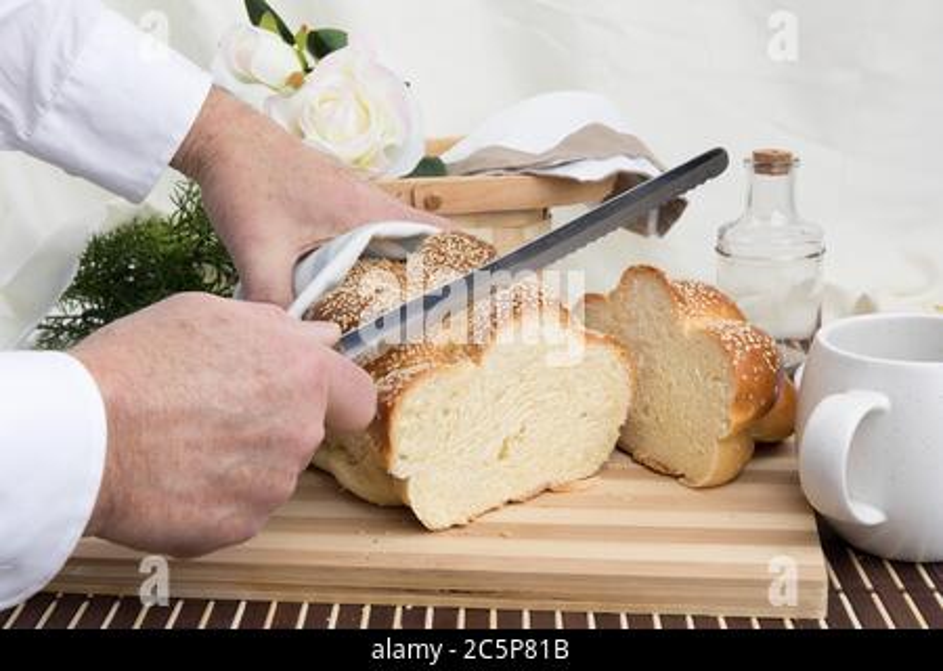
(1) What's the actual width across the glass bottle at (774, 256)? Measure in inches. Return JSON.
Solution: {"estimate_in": 2.4}
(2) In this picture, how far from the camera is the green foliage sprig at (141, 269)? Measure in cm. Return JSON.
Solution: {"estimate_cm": 125.7}
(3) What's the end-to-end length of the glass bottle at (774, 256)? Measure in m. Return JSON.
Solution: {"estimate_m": 0.124}
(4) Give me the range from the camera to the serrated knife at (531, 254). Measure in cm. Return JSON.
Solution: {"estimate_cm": 109.4}
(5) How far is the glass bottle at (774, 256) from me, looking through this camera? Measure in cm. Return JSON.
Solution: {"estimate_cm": 125.0}
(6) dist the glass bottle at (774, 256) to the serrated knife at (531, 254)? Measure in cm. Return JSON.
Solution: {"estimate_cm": 21.0}
